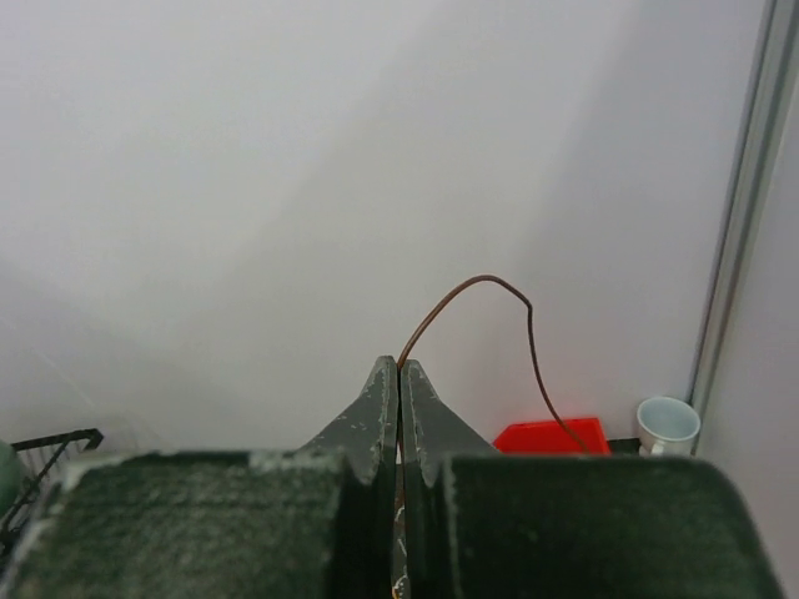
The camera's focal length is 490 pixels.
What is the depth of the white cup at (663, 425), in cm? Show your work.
Real size ≈ 8.6 cm
Edges: (638, 425), (699, 425)
Size in the image = 699 − 638 = 61 px
Depth = focal length × real size ÷ size in the image = 490 × 8.6 ÷ 61 = 69.1 cm
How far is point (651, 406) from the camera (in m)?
0.769
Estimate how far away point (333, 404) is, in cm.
77.5
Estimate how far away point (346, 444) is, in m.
0.083
